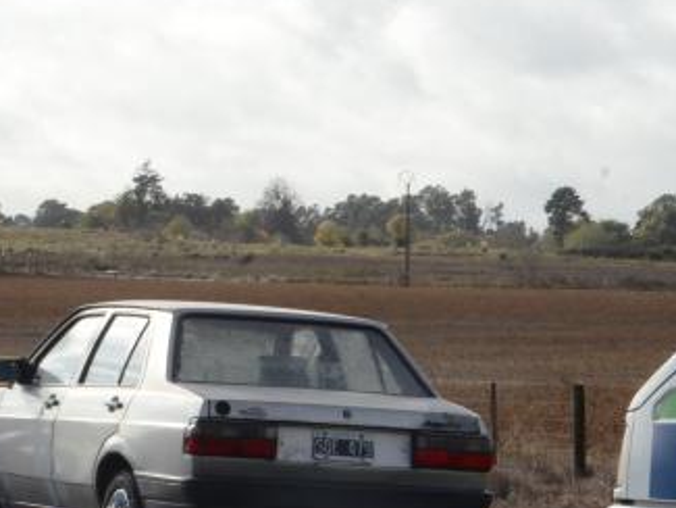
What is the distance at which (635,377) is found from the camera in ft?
150

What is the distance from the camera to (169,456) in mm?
12886

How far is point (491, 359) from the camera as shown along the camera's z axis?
5402 centimetres

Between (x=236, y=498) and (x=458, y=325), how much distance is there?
205 ft

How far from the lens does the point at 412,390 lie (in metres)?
13.6

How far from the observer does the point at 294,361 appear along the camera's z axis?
1351 cm

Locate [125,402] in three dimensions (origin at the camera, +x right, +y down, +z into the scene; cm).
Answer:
(-114, 80, 1354)

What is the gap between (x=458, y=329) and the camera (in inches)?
2825

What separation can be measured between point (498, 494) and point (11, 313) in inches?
2273

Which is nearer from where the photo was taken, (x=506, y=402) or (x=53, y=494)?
(x=53, y=494)

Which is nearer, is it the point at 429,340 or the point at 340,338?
the point at 340,338

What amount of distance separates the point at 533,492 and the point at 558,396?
11.8m

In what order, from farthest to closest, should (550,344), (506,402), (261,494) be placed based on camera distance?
(550,344), (506,402), (261,494)

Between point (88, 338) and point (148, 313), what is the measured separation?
26.1 inches

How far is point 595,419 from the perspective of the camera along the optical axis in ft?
94.6

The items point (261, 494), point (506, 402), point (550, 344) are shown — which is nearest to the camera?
point (261, 494)

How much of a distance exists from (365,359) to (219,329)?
0.81 metres

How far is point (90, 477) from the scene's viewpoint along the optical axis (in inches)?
540

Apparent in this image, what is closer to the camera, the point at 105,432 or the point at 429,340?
the point at 105,432

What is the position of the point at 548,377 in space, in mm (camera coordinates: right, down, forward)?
(3878, 2286, 46190)

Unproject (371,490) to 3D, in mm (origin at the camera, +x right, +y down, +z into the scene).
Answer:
(170, 1212, 12870)

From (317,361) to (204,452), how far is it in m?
1.12

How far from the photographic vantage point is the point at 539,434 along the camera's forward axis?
25.5 m
